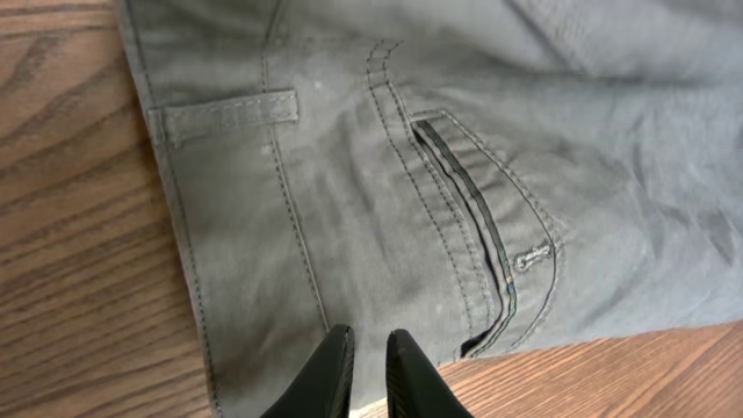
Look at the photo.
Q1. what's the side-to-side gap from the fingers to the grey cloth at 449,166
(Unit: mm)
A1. Close to 36 millimeters right.

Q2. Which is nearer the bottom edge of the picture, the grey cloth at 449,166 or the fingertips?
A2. The fingertips are nearer the bottom of the picture than the grey cloth at 449,166.

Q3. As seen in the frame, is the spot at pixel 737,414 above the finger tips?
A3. No.

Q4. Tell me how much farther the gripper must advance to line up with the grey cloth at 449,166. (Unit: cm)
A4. 9.6 centimeters in the pointing direction.

